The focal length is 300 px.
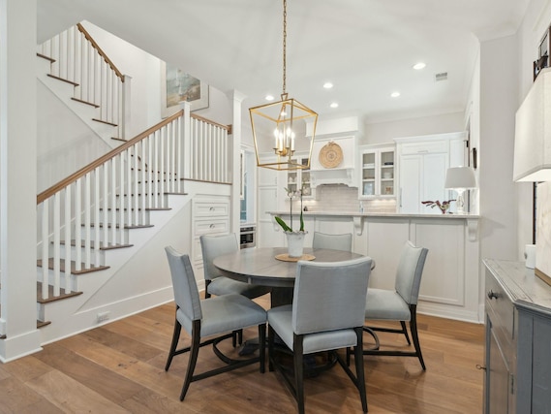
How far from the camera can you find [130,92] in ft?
15.5

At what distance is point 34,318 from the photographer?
8.02 feet

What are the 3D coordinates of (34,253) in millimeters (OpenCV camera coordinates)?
(-1888, 365, 2432)

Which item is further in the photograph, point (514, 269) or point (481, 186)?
point (481, 186)

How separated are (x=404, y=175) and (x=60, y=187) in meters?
4.81

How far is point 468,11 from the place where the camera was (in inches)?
102

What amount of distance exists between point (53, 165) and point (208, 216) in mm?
1958

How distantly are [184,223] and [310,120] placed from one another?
3.22 m

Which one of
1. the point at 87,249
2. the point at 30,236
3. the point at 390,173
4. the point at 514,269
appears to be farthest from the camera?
the point at 390,173

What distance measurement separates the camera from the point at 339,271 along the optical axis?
155cm

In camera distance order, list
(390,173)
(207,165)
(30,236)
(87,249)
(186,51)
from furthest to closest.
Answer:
(390,173)
(207,165)
(186,51)
(87,249)
(30,236)

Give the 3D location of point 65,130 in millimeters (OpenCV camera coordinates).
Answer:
(-2663, -972, 3926)

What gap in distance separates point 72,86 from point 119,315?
9.75ft

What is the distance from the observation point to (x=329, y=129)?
5.80m

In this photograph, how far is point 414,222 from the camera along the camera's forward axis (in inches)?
123

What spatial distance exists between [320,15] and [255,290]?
2.54 meters

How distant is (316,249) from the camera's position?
2845 millimetres

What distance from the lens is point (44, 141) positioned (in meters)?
3.71

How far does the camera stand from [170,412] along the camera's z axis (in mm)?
1704

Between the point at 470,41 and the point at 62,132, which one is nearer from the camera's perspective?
the point at 470,41

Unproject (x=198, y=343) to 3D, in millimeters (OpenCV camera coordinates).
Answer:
(-458, 812, 1813)

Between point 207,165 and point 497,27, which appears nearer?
point 497,27

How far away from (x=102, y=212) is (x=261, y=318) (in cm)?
305
